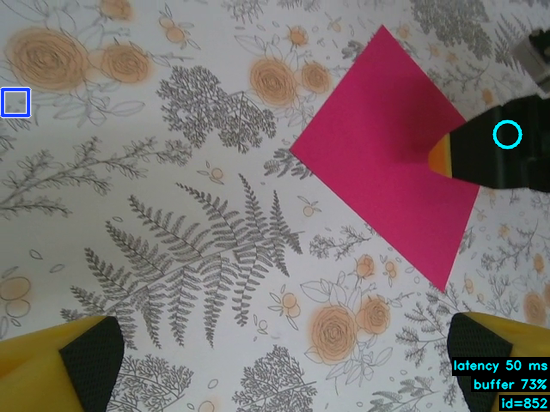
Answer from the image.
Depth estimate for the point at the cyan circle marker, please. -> Somewhere near 236 millimeters.
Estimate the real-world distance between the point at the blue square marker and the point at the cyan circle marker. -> It's about 312 millimeters.
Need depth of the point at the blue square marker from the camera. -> It's roughly 182 millimeters from the lens.
